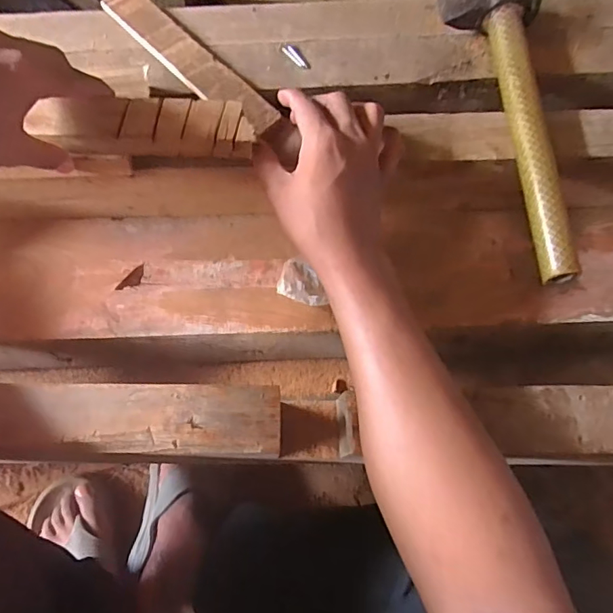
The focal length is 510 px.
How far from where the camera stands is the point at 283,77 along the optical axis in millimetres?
477

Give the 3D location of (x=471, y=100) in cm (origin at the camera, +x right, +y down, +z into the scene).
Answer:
(15.5, -19.5, 50.3)

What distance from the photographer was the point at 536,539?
0.953 feet

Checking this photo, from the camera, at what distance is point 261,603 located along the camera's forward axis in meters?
0.557

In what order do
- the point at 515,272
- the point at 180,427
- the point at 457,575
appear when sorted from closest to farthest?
the point at 457,575 < the point at 180,427 < the point at 515,272

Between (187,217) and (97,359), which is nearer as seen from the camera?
(97,359)

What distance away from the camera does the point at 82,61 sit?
46.8 cm

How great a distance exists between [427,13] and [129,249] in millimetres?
368

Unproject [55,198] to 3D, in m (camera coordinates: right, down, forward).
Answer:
(-0.236, -0.101, 0.463)

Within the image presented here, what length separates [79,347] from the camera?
0.450 metres

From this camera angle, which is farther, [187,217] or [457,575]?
[187,217]

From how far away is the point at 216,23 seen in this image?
1.614 ft

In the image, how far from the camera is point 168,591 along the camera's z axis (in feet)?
1.894

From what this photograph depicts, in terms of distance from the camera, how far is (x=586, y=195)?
52.6 centimetres

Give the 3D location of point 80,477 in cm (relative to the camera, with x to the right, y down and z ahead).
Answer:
(-32.3, 24.4, 69.1)

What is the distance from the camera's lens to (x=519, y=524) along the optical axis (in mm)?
290

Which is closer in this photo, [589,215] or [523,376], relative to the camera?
[523,376]

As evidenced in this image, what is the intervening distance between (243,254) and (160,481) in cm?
35.0

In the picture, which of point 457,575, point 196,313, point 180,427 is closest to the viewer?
point 457,575

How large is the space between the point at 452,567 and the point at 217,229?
35.5cm

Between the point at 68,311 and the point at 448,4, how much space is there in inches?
17.42

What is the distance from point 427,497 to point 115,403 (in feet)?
0.758

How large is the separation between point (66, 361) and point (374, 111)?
347mm
